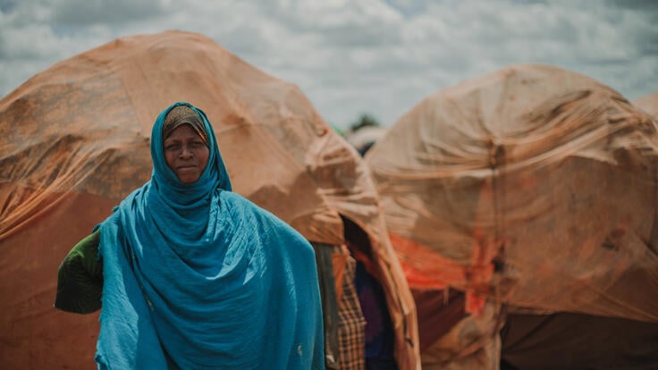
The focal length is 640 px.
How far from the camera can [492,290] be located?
514 cm

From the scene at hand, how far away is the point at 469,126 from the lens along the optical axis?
17.9ft

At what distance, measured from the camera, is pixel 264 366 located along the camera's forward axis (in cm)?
216

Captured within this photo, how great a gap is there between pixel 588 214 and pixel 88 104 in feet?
12.2

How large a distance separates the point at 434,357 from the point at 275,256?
3.29m

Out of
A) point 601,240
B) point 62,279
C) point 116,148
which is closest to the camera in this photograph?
point 62,279

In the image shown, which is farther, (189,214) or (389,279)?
(389,279)

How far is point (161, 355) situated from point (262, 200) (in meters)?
1.56

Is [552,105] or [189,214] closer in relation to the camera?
[189,214]

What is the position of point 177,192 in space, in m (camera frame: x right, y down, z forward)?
(-0.50, 0.03, 2.13)

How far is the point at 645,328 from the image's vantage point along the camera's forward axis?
5766 millimetres

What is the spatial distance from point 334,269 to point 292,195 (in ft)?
1.64

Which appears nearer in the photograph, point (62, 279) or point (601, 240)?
point (62, 279)

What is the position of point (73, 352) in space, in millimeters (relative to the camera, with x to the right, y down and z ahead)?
(-1215, 798, 3070)

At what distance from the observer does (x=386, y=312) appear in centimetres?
427

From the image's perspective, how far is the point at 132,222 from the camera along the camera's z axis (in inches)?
82.0

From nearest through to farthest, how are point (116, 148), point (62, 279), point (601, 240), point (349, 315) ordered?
1. point (62, 279)
2. point (116, 148)
3. point (349, 315)
4. point (601, 240)

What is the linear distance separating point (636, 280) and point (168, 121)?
423 cm

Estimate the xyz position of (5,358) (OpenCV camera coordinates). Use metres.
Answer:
(-1.52, 0.82, 3.04)

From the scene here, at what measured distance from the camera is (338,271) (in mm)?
3713

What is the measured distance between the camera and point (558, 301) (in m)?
5.16

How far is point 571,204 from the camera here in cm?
503

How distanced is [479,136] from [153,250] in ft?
12.4
